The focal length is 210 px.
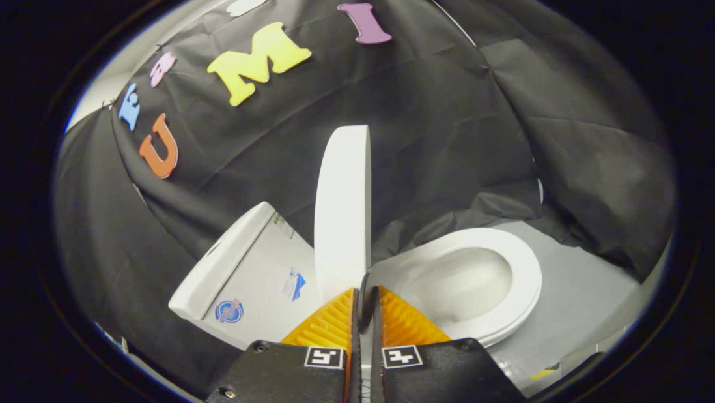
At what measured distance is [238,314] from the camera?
9.47 inches

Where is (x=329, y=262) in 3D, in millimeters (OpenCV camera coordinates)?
(-19, 48, 139)

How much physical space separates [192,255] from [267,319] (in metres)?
1.155

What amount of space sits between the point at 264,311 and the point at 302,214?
0.769 meters

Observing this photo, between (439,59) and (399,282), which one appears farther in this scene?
(439,59)

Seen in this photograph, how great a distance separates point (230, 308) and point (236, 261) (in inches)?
3.89

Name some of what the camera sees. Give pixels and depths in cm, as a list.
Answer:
- toilet (465, 282): 45.1 cm

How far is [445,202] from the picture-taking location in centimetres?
109.3

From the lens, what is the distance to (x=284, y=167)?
901mm

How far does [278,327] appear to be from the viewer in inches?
11.42

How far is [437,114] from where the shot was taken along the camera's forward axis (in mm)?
841

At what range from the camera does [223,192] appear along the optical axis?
0.896 metres

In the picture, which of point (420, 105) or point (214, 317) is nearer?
point (214, 317)

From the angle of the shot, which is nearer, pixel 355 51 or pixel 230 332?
pixel 230 332

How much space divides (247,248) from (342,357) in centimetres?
35.9

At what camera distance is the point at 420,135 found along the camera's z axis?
89.9cm

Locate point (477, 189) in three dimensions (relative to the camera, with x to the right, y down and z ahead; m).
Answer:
(0.670, -0.082, 1.037)

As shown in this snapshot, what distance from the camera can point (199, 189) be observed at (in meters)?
0.864
